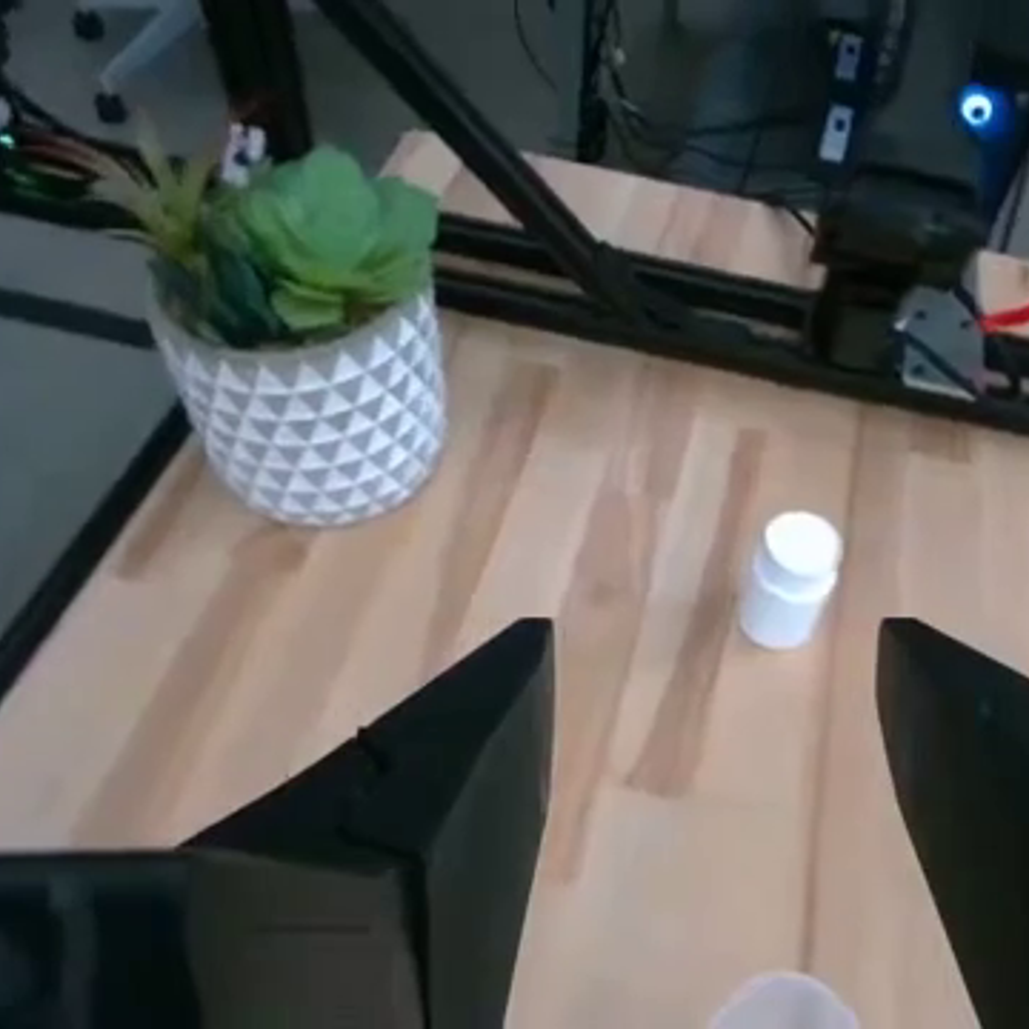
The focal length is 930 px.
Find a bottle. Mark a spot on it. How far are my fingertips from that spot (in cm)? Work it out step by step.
Where the fingertips would meet: pixel (740, 675), depth ≈ 10.9 cm
Bottle: pixel (790, 581), depth ≈ 43.0 cm
Forward = object depth - fingertip depth = 43.0 - 10.9 = 32.1 cm
Right of the fingertips ≈ 5.4 cm
Down from the fingertips ≈ 1.1 cm
Distance = sqrt(forward^2 + right^2 + down^2) = sqrt(32.1^2 + 5.4^2 + 1.1^2) = 32.6 cm
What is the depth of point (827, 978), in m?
0.384
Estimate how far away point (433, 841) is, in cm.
6.1
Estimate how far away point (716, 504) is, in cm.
53.0
